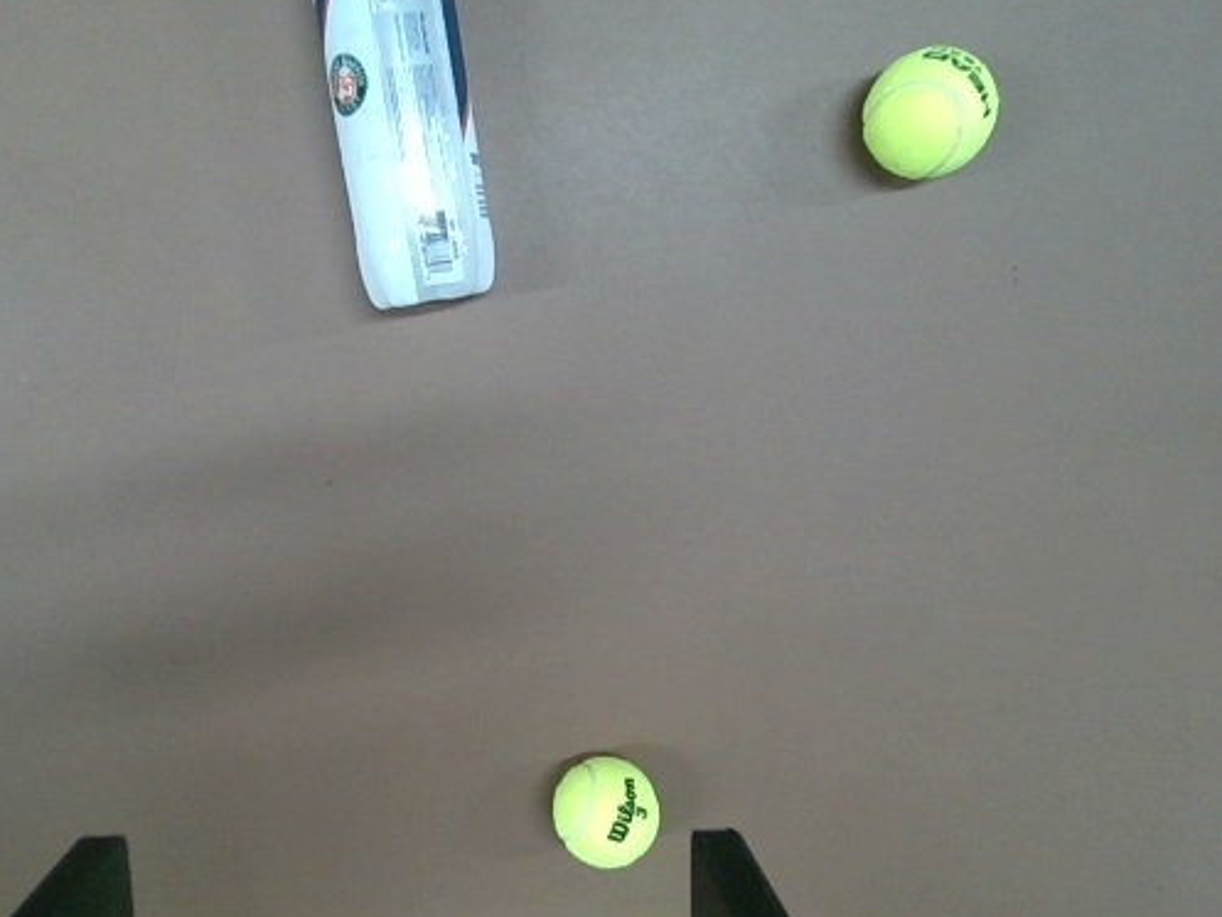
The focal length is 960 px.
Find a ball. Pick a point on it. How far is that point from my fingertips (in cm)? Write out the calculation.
Where the fingertips would meet: at (413, 846), depth ≈ 16.4 cm
Ball: at (930, 109), depth ≈ 49.0 cm
Forward = object depth - fingertip depth = 49.0 - 16.4 = 32.6 cm
Right of the fingertips ≈ 24.7 cm
Down from the fingertips ≈ -26.3 cm
Straight-line distance = √(forward² + right² + down²) = √(32.6² + 24.7² + (-26.3)²) = 48.6 cm
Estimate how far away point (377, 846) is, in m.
0.658
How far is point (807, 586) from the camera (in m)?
0.608
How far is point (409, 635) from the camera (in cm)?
62.1
